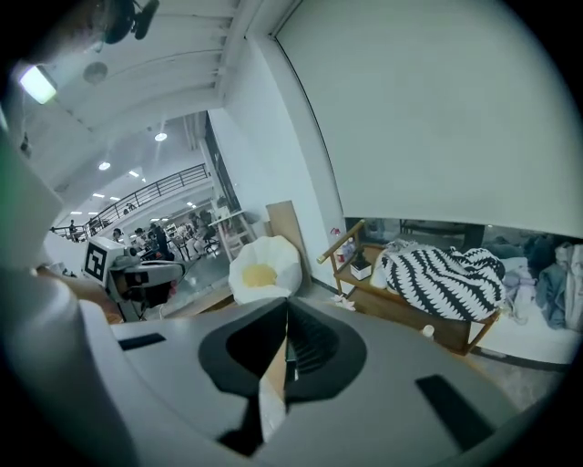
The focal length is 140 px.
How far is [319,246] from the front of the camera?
1.217 metres

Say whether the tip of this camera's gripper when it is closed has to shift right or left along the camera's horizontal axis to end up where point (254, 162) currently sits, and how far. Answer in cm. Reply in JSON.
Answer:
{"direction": "left", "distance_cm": 41.4}

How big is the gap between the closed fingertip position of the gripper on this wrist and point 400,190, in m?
0.895

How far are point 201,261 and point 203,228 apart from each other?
1.044 meters

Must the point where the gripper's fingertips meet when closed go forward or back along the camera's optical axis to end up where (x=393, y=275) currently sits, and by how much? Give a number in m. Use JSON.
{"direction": "forward", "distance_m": 0.311}

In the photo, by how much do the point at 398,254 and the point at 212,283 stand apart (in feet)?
7.264

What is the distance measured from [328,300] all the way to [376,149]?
4.489 feet

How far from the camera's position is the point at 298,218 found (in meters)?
1.314

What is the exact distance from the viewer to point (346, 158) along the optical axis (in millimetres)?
848

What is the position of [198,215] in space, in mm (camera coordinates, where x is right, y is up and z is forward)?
(-2524, 407, 3417)

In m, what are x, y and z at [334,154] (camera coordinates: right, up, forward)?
(0.335, 0.556, 0.910)

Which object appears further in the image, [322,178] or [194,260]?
[194,260]

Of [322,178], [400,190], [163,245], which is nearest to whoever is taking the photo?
[400,190]

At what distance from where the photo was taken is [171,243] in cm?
325.3

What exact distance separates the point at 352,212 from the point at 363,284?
0.642 meters

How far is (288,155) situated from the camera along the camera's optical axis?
101.4cm

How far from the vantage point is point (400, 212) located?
704mm

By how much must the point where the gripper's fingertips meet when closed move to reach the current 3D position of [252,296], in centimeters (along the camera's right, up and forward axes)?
(-35.4, -61.0, 116.6)

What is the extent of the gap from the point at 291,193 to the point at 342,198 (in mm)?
438

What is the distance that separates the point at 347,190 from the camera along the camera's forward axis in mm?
966

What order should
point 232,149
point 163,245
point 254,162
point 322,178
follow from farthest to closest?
point 163,245, point 232,149, point 254,162, point 322,178

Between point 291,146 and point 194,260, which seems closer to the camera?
point 291,146

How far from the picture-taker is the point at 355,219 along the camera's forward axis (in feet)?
3.903

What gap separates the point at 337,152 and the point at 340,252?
0.759m

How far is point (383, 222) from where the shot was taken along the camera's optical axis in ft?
4.183

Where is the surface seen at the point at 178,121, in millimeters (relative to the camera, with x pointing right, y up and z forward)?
(-4247, 4194, 3610)

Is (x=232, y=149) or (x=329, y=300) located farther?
(x=232, y=149)
